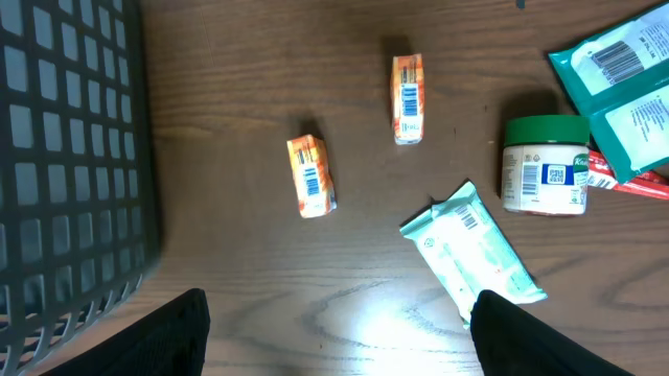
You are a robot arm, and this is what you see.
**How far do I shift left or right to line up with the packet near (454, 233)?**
right by 4.5 in

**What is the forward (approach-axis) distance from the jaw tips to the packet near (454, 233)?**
8.2 in

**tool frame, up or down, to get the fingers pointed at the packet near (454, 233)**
down

